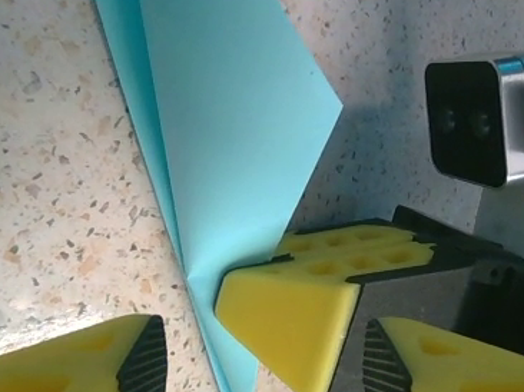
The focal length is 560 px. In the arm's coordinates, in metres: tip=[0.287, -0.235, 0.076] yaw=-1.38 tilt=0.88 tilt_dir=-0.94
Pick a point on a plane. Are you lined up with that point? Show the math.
Plane: at (215, 69)
Spot straight below the gripper: (70, 250)
Offset right in the image ≈ 0.034 m
Offset up in the image ≈ 0.044 m
Image right, in the arm's axes = (cos(yaw), sin(yaw)) = (cos(-1.38), sin(-1.38)) = (0.190, -0.982)
Image up, in the arm's axes = (-sin(yaw), cos(yaw)) = (0.982, 0.190)
Move = offset right * image right + offset up * image up = 0.034 * (0.190, -0.982) + 0.044 * (0.982, 0.190) = (0.050, -0.025) m
New position = tip + move = (0.287, -0.235) + (0.050, -0.025) = (0.337, -0.260) m
Distance to move = sqrt(0.050^2 + (-0.025)^2) = 0.056 m
Lined up (within 0.02 m)? 0.056 >= 0.02, so no
